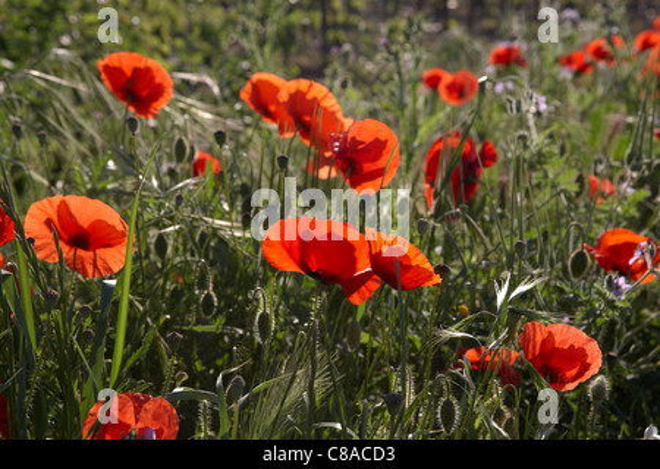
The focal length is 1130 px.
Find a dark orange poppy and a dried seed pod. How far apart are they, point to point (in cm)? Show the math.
Dark orange poppy: at (321, 252), depth ≈ 68.8 cm
Dried seed pod: at (448, 415), depth ≈ 69.3 cm
Difference in the image plane ≈ 12.6 cm
Depth difference = 69.3 - 68.8 = 0.5 cm
Straight-line distance = sqrt(difference in the image plane^2 + depth difference^2) = sqrt(12.6^2 + 0.5^2) = 12.6 cm
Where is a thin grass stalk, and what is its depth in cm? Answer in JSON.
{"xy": [125, 285], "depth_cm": 63.6}
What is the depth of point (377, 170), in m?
0.840
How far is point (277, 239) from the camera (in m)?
0.687
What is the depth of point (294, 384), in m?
0.680
